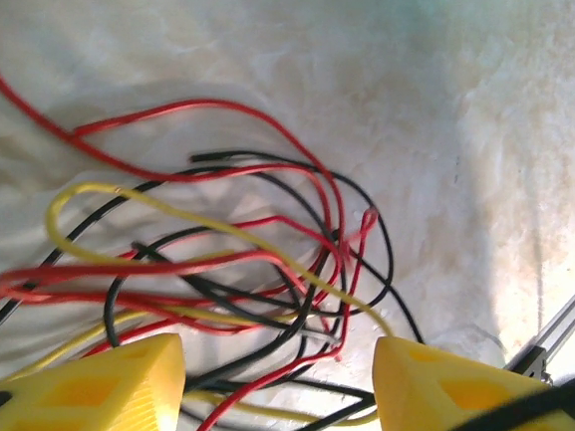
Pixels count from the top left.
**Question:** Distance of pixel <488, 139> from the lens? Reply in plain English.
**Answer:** The z-distance from the camera to pixel <488, 139> is 33.3 centimetres.

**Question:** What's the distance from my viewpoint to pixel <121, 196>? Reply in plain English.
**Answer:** In this image, the depth of pixel <121, 196> is roughly 14.4 centimetres.

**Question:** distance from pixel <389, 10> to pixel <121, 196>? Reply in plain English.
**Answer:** distance from pixel <389, 10> to pixel <121, 196> is roughly 19.1 centimetres

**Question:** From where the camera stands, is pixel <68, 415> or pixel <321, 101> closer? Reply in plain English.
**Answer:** The nearer to the camera, of pixel <68, 415> and pixel <321, 101>, is pixel <68, 415>.

